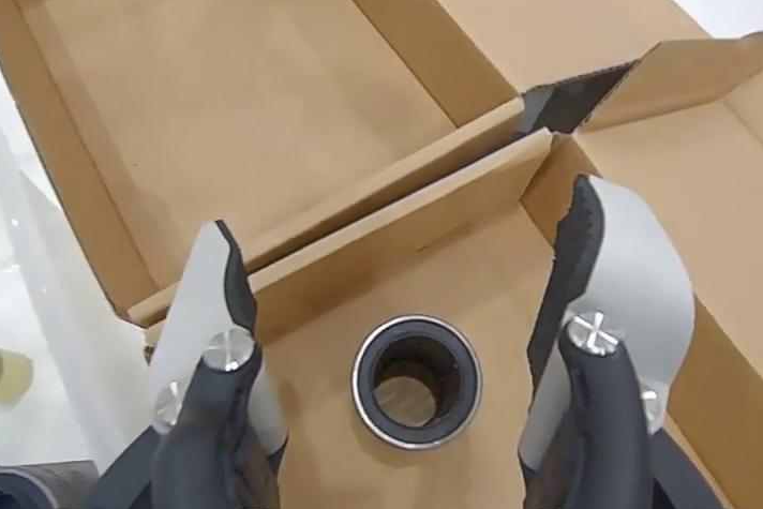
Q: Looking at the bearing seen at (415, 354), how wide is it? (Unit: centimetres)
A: 5.0 cm
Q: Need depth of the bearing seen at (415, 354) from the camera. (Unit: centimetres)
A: 22.9 cm
